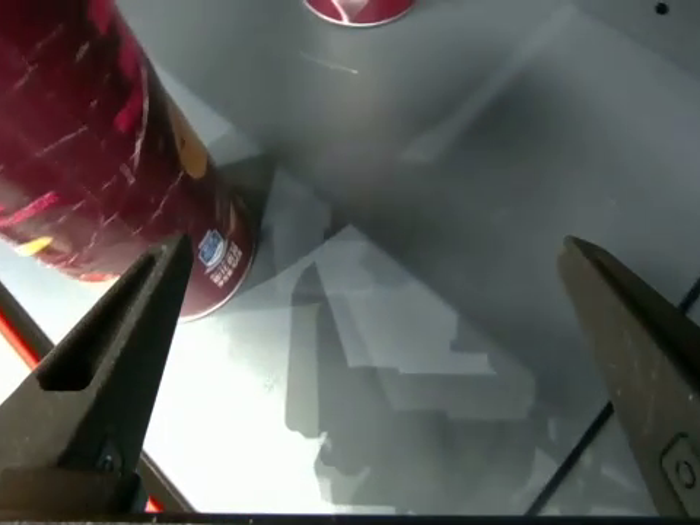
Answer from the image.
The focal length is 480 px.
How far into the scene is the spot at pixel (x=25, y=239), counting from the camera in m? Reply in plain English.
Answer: About 0.12 m.
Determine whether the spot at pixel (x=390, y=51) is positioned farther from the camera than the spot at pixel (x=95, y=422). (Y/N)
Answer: Y.
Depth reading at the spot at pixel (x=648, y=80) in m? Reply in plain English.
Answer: Maybe 0.25 m.
